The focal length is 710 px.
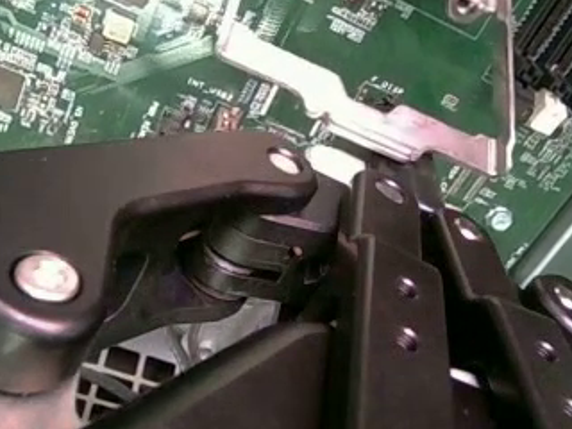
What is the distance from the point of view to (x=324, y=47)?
18.5 cm

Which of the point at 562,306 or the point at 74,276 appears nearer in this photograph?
the point at 74,276

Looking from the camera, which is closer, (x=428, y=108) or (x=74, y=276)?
(x=74, y=276)

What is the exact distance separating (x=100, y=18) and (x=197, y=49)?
0.083 ft

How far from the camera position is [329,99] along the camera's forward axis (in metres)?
0.17

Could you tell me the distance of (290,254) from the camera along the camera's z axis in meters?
0.12

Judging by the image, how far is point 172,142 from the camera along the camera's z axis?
0.11 meters

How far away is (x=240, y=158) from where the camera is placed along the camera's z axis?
4.46 inches

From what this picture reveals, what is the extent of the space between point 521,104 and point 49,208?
0.13 meters

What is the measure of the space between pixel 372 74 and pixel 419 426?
0.431 feet

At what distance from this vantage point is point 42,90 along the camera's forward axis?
0.19m

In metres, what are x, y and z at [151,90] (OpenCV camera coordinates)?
(-0.036, -0.034, 0.192)

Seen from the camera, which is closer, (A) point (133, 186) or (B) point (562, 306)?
(A) point (133, 186)

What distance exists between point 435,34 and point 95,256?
0.13 m

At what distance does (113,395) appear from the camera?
0.785ft

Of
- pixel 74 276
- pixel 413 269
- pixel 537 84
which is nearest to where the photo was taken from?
pixel 74 276

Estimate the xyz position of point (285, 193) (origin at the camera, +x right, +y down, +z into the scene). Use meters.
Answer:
(0.000, -0.003, 0.111)

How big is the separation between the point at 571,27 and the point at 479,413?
0.12m

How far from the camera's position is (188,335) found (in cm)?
25.5

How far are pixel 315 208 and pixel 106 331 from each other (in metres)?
0.04

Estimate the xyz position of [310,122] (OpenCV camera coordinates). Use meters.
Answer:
(0.007, -0.026, 0.197)

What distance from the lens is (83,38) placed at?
184mm

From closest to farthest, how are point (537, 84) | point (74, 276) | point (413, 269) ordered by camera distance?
point (74, 276), point (413, 269), point (537, 84)
